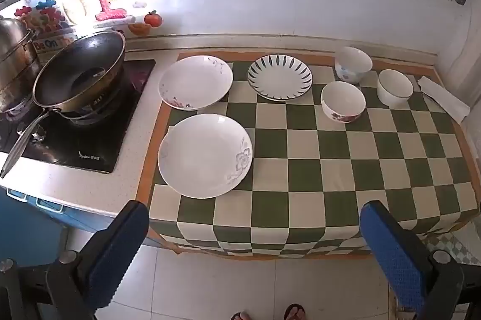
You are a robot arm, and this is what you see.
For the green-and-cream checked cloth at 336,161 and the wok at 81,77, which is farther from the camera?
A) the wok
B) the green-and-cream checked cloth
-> A)
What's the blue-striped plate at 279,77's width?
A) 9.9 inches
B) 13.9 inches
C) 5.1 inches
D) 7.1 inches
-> D)
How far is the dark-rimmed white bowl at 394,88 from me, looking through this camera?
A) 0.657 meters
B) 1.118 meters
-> A)
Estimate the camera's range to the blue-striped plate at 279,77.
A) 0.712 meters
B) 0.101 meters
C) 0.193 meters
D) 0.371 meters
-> A)
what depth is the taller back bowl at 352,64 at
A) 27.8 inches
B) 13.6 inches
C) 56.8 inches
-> A)
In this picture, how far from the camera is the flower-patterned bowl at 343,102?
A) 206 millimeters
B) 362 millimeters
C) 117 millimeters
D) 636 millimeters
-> D)
